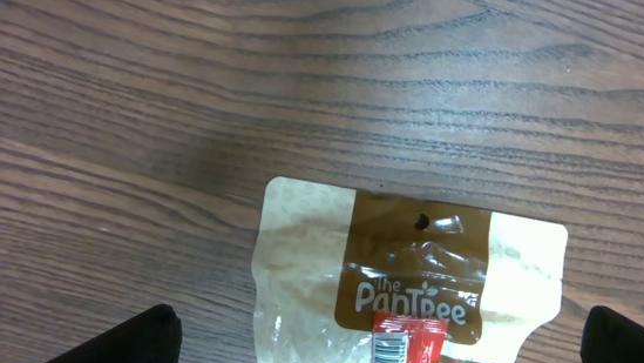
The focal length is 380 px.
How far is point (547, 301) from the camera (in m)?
0.193
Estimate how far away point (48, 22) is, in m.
0.167
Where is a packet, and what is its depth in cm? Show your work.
Location: (364, 254)
Endpoints: (256, 287), (531, 330)
Size in the image = sqrt((531 - 256)^2 + (330 - 287)^2) = 278 px
True size: about 14.1 cm
Depth = focal length * true size / size in the image = 380 * 14.1 / 278 = 19.3 cm
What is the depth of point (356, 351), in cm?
17.7
